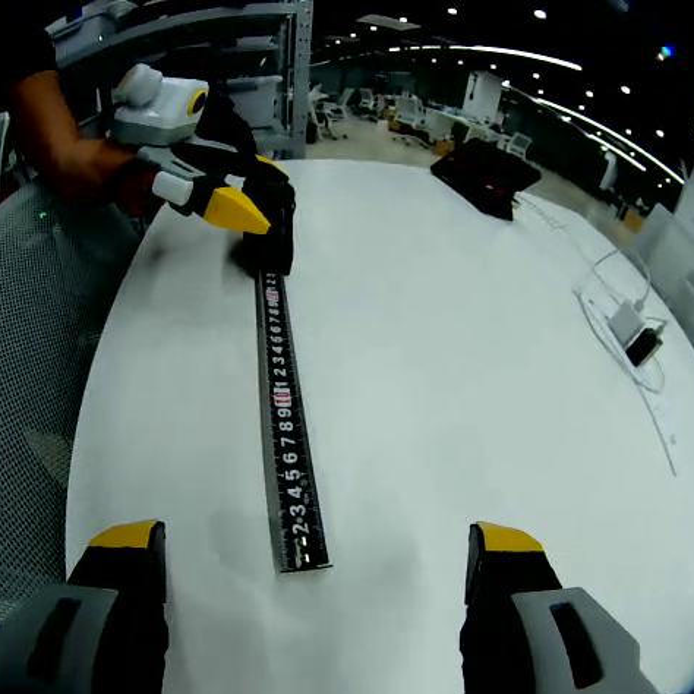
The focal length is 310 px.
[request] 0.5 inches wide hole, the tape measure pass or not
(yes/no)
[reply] No.
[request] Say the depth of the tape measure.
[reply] 5.5 inches.
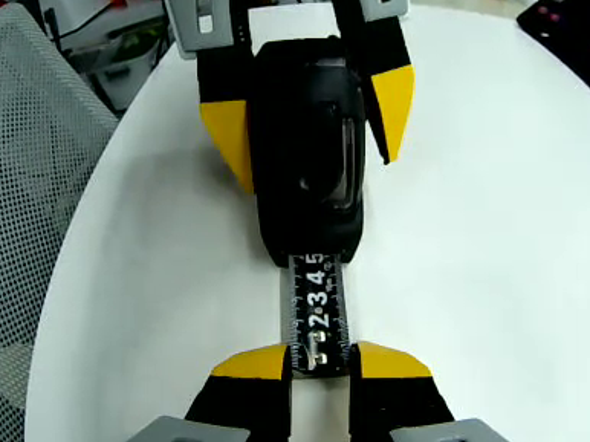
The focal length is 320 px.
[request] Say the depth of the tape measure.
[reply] 5.1 inches.
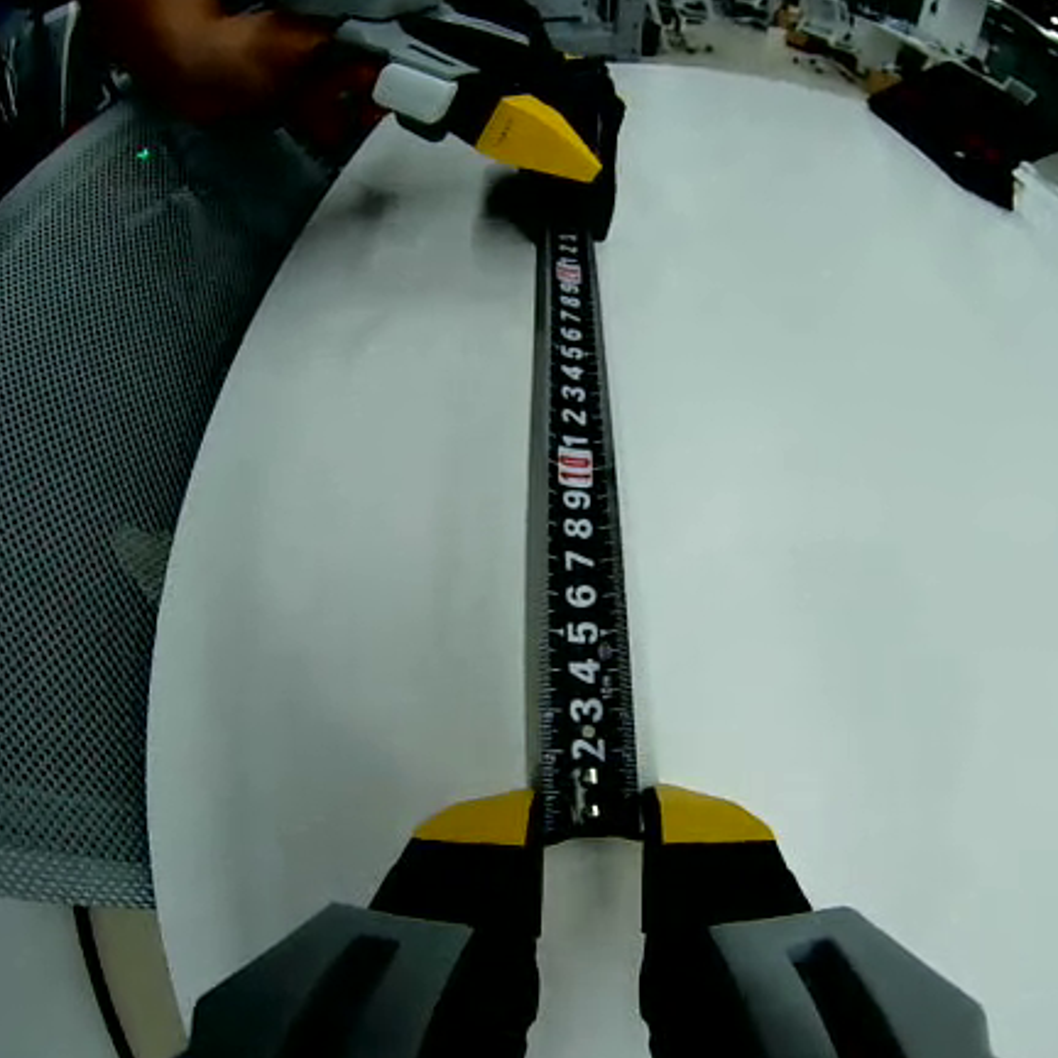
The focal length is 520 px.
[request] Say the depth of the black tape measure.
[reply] 4.5 inches.
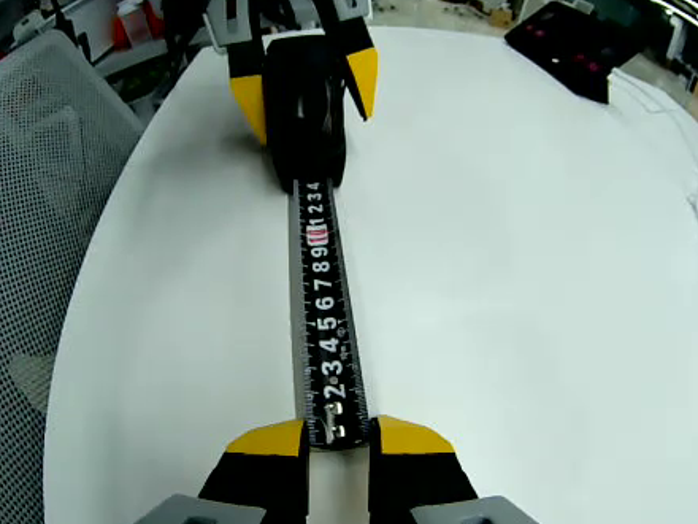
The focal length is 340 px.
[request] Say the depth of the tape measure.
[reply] 5.1 inches.
